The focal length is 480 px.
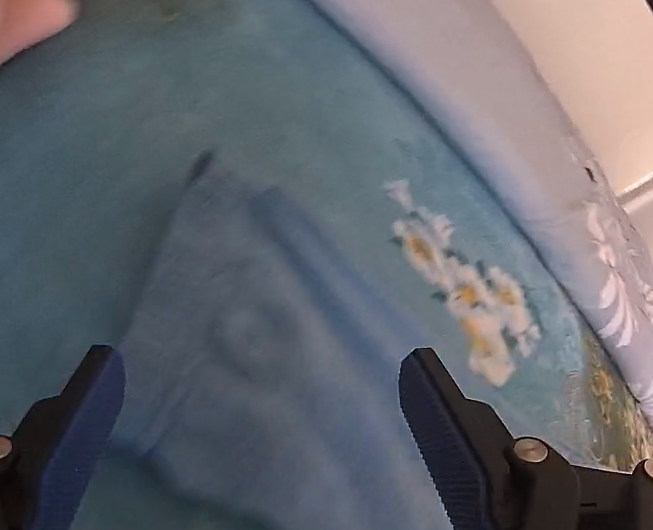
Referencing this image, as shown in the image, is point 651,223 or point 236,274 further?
point 651,223

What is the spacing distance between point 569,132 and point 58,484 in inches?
48.20

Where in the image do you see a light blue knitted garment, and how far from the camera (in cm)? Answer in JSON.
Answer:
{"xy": [265, 377], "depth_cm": 20.0}

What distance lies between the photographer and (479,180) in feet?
1.68

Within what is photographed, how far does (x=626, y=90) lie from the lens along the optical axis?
144.0 cm

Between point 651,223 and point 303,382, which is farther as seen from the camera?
point 651,223

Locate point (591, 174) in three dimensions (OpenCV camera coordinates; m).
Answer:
(0.678, -0.210, 1.070)

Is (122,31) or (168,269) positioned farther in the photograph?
(122,31)

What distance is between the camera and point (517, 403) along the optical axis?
0.37m

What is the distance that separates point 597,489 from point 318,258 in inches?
7.70

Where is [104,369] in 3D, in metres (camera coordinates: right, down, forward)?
(-0.048, 0.024, 0.096)

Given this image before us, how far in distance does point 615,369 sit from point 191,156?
0.71 m

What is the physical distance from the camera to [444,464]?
9.1 cm

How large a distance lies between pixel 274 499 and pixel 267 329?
7.5 cm

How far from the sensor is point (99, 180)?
181mm

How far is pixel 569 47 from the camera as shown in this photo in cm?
141.5

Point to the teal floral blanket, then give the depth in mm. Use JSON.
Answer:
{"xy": [0, 221], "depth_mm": 142}

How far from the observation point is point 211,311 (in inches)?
7.68

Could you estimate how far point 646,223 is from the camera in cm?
261.7
